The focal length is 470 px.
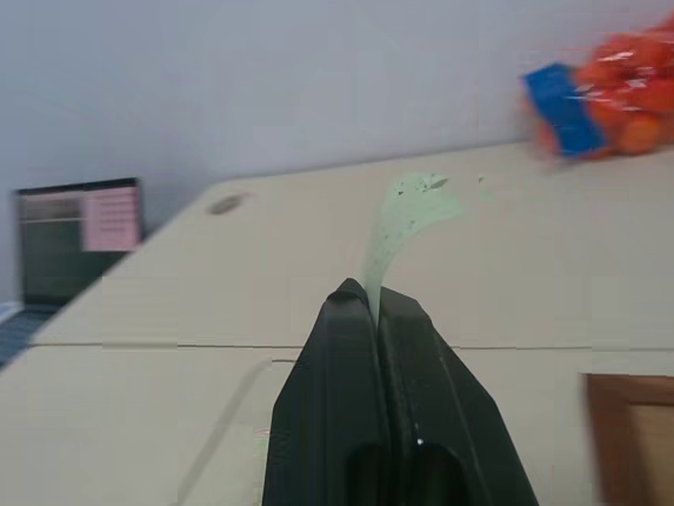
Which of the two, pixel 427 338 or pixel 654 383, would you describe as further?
pixel 654 383

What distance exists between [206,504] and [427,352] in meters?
0.22

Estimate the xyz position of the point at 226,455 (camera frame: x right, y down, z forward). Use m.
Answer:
(-0.064, 0.118, 0.262)

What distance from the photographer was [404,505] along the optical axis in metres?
0.06

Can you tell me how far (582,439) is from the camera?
21.8 centimetres

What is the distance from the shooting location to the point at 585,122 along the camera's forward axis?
1.600 ft

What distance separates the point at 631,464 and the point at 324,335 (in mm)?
192

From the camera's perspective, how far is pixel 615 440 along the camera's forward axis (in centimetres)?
20.6

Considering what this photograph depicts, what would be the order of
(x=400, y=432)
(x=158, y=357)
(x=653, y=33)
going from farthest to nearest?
(x=653, y=33) → (x=158, y=357) → (x=400, y=432)

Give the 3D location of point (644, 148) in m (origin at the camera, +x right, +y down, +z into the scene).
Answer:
(0.323, -0.110, 0.485)

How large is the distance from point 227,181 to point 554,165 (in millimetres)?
499

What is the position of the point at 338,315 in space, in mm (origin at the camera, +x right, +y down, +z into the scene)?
(0, 11, 79)

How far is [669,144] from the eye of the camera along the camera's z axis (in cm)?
49.4

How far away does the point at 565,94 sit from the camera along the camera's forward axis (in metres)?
0.49

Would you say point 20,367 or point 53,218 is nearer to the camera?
point 20,367

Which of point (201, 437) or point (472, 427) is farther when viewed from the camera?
point (201, 437)

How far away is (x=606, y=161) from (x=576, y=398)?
1.143 feet

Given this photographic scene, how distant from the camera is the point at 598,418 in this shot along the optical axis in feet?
0.71

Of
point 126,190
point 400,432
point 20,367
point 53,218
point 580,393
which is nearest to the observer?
point 400,432

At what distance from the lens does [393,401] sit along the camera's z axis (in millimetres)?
63

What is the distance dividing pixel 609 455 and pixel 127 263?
543 mm

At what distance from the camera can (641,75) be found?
47.2cm

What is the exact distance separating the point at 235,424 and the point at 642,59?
51.9 centimetres
